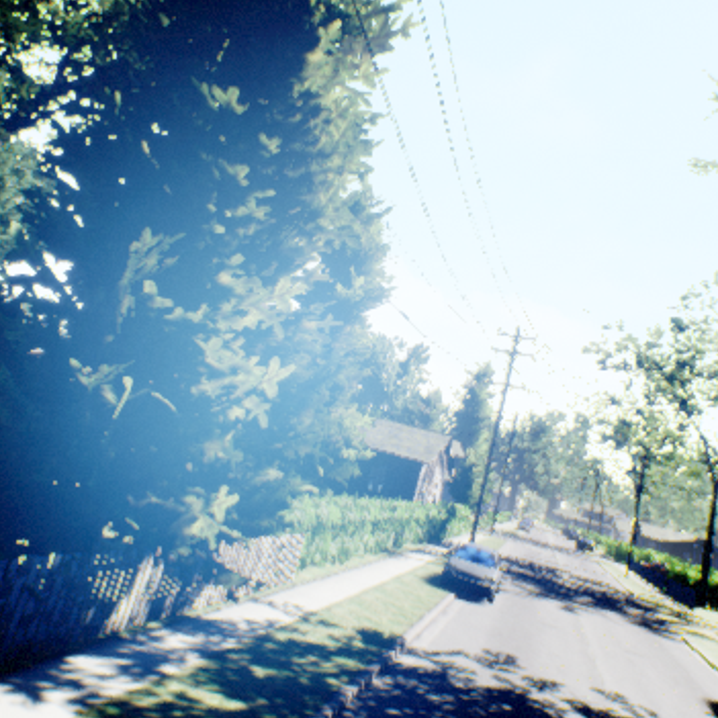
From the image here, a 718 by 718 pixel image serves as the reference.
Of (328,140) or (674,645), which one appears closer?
(328,140)

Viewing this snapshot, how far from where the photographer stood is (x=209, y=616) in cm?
1256

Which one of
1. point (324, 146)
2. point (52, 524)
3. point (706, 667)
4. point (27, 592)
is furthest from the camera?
point (706, 667)

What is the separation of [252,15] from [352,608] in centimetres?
1320

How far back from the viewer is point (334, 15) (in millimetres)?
11246

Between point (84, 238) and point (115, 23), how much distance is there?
16.9 meters

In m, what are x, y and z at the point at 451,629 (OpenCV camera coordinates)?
(2.45, 6.93, 17.76)

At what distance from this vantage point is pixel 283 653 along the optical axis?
38.0 feet

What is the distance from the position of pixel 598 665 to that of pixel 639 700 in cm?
262

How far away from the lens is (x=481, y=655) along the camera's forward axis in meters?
15.7

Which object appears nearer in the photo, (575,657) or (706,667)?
(575,657)

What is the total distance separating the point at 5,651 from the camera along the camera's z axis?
27.8 ft

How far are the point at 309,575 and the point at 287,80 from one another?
14.0 m

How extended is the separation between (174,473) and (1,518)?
9.40ft

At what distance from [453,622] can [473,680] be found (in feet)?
16.9

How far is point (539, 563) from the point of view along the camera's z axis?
47635 millimetres

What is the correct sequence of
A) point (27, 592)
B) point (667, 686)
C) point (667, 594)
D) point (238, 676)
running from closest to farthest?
point (27, 592) → point (238, 676) → point (667, 686) → point (667, 594)

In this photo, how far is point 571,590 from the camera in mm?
35610

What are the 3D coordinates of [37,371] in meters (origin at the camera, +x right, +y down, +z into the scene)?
(-4.87, 0.12, 10.22)

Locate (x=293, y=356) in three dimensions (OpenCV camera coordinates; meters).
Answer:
(-1.04, -0.10, 10.64)

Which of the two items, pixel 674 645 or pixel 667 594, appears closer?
pixel 674 645

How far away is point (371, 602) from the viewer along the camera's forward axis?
17.7 meters

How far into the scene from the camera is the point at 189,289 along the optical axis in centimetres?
1011
